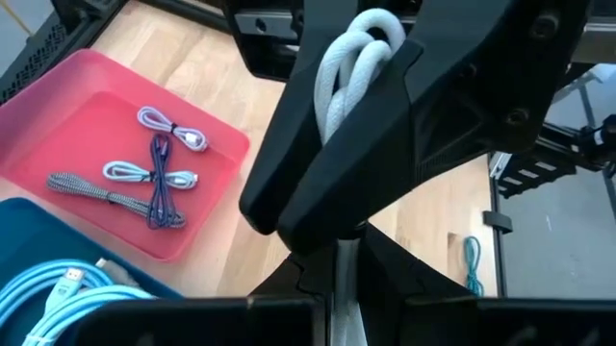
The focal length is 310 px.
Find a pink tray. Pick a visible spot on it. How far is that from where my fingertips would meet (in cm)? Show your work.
Where the fingertips would meet: pixel (339, 230), depth ≈ 11.0 cm
Pink tray: pixel (71, 129), depth ≈ 41.8 cm
Ahead = object depth - fingertip depth = 41.8 - 11.0 = 30.8 cm
Right of the fingertips ≈ -33.4 cm
Down from the fingertips ≈ -8.2 cm
Total distance = sqrt(ahead^2 + right^2 + down^2) = sqrt(30.8^2 + (-33.4)^2 + (-8.2)^2) = 46.2 cm
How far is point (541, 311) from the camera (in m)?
0.035
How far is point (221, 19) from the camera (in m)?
0.563
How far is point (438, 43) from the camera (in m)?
0.072
